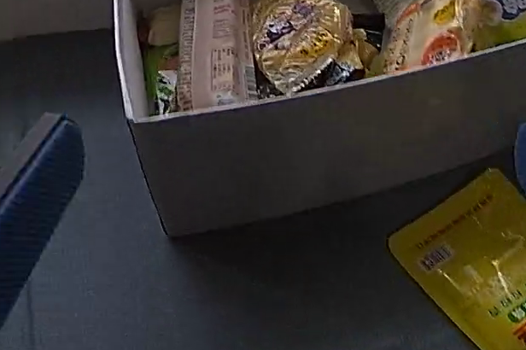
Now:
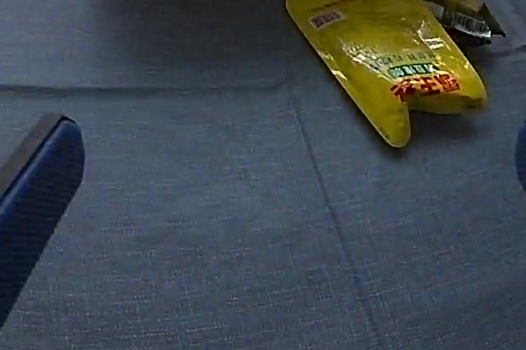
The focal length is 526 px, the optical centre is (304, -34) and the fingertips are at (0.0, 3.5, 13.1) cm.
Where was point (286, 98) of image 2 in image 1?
out of view
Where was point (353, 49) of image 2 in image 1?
[469, 291]
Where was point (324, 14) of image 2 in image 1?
[433, 251]
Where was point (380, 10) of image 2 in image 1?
[489, 229]
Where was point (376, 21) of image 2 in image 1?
[486, 245]
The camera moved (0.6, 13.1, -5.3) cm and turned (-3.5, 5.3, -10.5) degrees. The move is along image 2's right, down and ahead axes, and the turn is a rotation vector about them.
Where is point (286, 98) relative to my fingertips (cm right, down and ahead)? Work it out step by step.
Match in image 1: out of view, so can't triangulate
Depth by eye ~ 29.3 cm
Right of the camera = (x - centre x) * depth / focal length = (286 - 304) * 29.3 / 526 = -1.0 cm
Down from the camera = (y - centre y) * depth / focal length = (98 - (-34)) * 29.3 / 526 = 7.4 cm
Offset = (right, down, depth) - fingertips = (-1.0, 7.4, 29.3) - (0.0, 3.5, 13.1) = (-1.0, 3.9, 16.2) cm
Between the fingers? no
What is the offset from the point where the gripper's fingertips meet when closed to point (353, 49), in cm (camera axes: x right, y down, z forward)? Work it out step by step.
Match in image 1: (469, 291)
Lens distortion: too large to triangulate
Depth by eye ~ 31.6 cm
Right of the camera = (x - centre x) * depth / focal length = (353 - 304) * 31.6 / 526 = 2.9 cm
Down from the camera = (y - centre y) * depth / focal length = (49 - (-34)) * 31.6 / 526 = 5.0 cm
Offset = (right, down, depth) - fingertips = (2.9, 5.0, 31.6) - (0.0, 3.5, 13.1) = (2.9, 1.5, 18.5) cm
Between the fingers? no
